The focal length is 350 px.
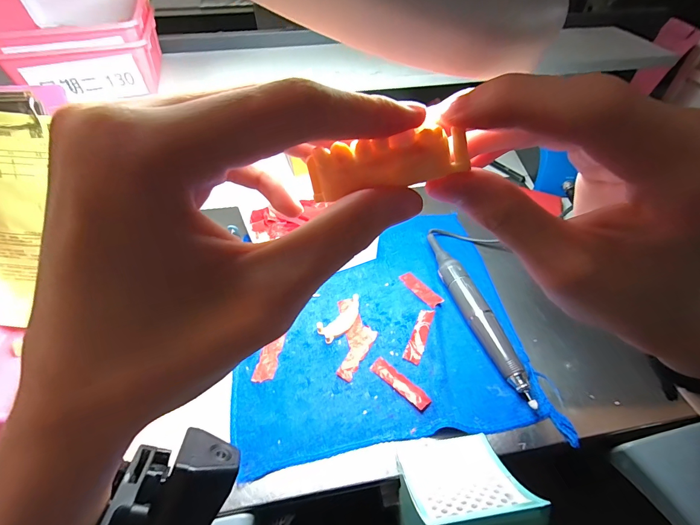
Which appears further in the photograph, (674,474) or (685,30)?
(685,30)

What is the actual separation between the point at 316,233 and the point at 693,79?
1134 mm

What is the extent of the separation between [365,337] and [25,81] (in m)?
0.454

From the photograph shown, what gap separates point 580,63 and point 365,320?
0.705 metres

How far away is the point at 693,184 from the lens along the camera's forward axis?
105 mm

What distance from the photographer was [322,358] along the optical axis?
1.120 ft

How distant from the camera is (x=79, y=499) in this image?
0.117 m

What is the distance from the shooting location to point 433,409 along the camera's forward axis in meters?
0.306

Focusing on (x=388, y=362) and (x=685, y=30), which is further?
(x=685, y=30)

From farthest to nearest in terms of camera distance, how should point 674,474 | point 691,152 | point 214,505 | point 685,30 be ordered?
1. point 685,30
2. point 674,474
3. point 214,505
4. point 691,152

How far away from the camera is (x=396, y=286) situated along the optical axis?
0.399m

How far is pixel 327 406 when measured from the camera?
31.3 centimetres

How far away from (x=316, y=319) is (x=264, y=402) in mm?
96

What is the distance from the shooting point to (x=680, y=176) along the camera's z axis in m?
0.105

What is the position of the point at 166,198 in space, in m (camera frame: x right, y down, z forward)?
(-0.043, -0.015, 0.081)

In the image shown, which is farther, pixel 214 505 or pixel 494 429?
pixel 494 429

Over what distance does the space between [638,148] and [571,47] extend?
0.775 m

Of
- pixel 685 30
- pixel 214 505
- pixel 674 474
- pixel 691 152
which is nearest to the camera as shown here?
pixel 691 152

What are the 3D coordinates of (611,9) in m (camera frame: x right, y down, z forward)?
(0.656, -0.634, 0.882)

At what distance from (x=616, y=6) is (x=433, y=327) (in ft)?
3.416

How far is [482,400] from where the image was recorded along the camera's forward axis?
0.316m

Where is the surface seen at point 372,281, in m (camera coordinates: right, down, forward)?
(0.025, 0.022, 0.403)

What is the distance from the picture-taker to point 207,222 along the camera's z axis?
3.66 inches
